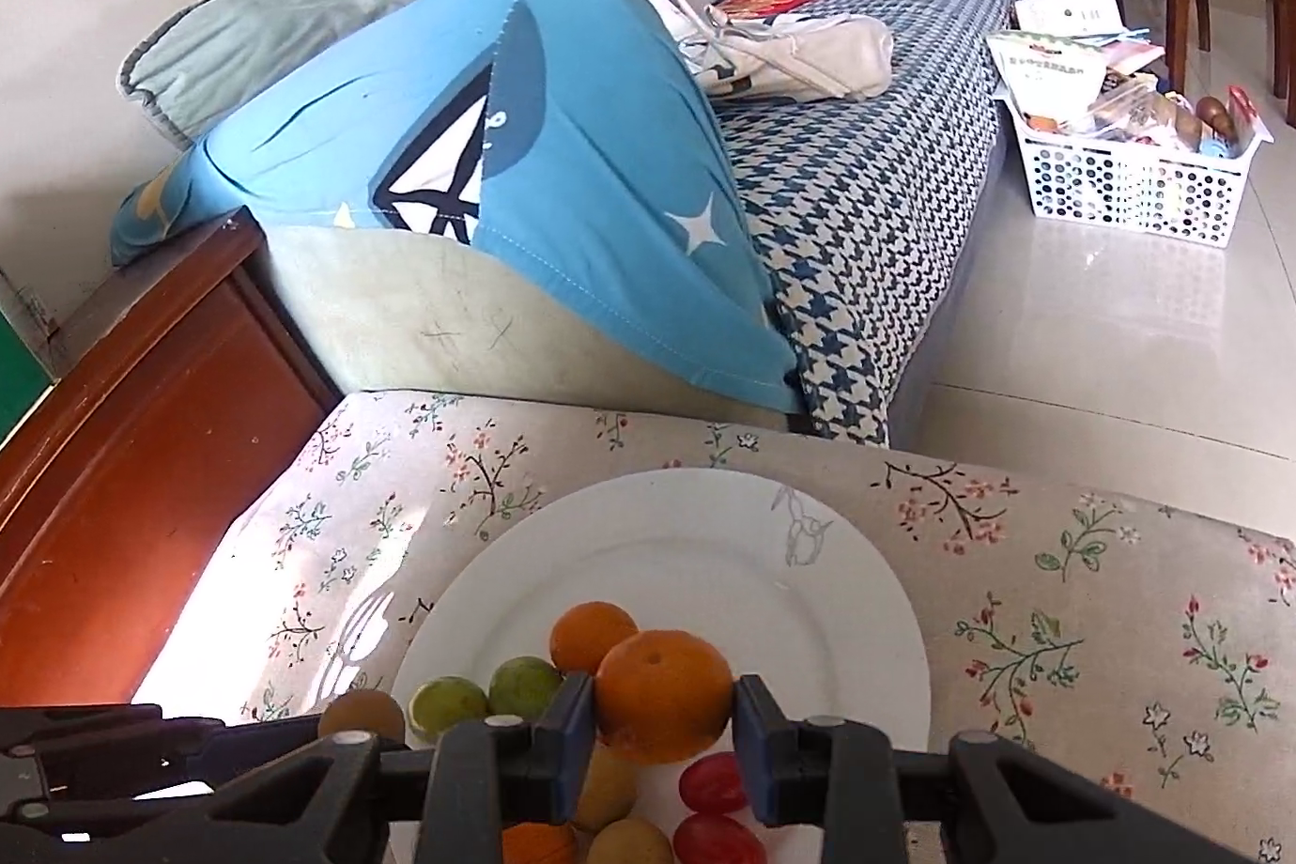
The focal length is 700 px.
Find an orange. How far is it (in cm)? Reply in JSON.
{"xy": [666, 685], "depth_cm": 13.2}
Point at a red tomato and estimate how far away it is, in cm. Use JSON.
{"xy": [713, 846], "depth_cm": 18.6}
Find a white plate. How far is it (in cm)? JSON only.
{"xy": [733, 558], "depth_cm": 26.2}
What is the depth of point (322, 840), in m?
0.06
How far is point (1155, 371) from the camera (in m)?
0.69
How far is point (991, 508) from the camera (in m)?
0.25
